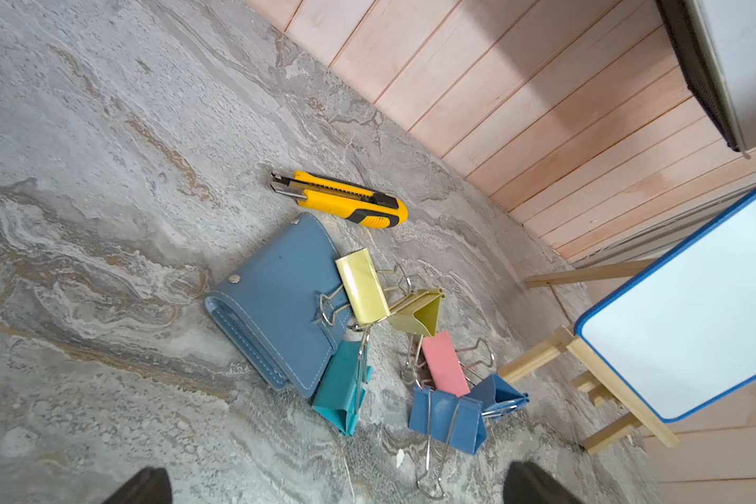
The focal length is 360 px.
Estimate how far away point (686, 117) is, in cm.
51.5
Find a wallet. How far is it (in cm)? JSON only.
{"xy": [263, 303], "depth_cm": 20.3}
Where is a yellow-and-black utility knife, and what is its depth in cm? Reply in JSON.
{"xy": [366, 206], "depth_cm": 31.3}
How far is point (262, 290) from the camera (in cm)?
20.6
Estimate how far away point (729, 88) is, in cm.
30.2
